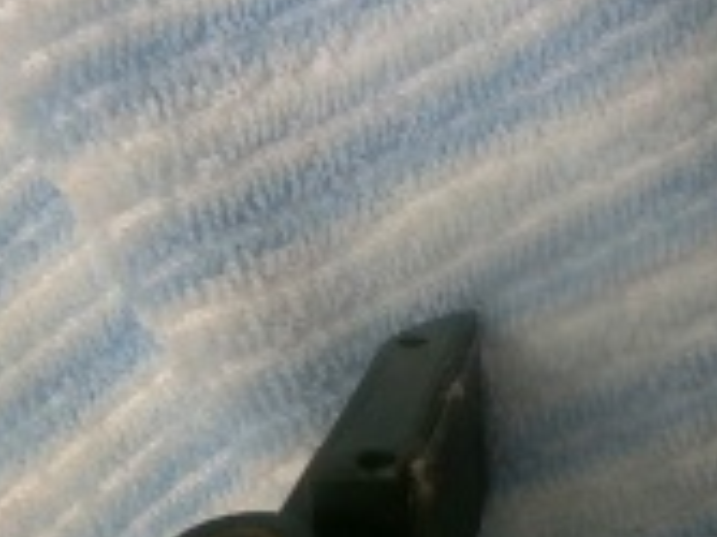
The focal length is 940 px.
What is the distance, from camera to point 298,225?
105 millimetres

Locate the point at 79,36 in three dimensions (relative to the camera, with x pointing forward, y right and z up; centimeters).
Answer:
(11.4, -2.9, 2.5)

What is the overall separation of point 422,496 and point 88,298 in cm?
5.4

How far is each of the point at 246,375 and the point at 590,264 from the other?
0.039 meters

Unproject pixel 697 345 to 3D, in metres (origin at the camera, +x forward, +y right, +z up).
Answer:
(0.092, 0.035, -0.008)

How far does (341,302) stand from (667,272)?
1.38 inches

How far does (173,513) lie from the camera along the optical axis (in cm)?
10.9

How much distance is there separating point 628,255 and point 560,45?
0.023 m

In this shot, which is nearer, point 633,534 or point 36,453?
point 633,534

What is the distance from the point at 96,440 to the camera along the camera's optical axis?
112 mm

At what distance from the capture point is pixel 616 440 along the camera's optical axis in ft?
0.309

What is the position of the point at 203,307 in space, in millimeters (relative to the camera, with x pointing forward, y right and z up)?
(107, -16, -4)

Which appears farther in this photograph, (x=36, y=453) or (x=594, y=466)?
(x=36, y=453)

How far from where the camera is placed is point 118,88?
0.113 m

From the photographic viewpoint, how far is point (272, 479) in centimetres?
10.7

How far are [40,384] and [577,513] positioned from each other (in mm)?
61

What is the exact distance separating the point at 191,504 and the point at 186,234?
0.098 feet

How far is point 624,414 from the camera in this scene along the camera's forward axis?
9.4 cm

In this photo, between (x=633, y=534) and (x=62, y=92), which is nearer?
(x=633, y=534)

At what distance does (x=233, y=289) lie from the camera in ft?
0.348

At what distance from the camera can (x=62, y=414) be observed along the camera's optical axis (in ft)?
0.370
